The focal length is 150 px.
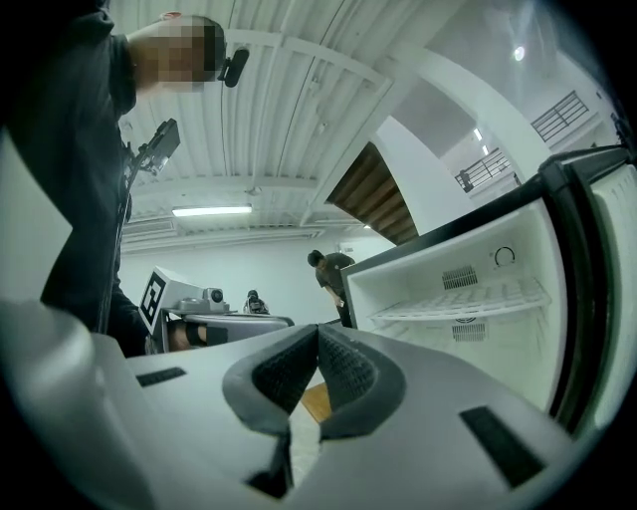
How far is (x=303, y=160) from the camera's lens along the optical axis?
1.94 metres

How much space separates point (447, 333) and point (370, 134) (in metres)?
1.94

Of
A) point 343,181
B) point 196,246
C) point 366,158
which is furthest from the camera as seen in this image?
point 196,246

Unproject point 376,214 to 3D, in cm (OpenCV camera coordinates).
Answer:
(111.9, -73.1, 271.2)

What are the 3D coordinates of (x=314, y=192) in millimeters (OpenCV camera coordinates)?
(-66, -1023, 2449)

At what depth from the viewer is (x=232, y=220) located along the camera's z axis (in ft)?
9.34

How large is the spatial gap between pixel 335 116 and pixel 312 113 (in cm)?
28.3

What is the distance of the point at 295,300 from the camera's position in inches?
130.95

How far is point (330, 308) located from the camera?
357.3 centimetres

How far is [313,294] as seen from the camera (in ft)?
11.54

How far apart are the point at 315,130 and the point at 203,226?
282.0 cm

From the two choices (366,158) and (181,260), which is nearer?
(366,158)

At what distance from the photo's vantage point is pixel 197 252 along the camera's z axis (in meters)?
2.79

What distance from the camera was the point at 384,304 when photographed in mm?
393

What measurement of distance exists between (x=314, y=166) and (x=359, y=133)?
875 millimetres

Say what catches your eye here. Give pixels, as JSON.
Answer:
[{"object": "shelf", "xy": [467, 299]}]

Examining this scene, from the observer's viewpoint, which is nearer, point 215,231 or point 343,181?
point 343,181

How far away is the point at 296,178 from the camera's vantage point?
222.6cm
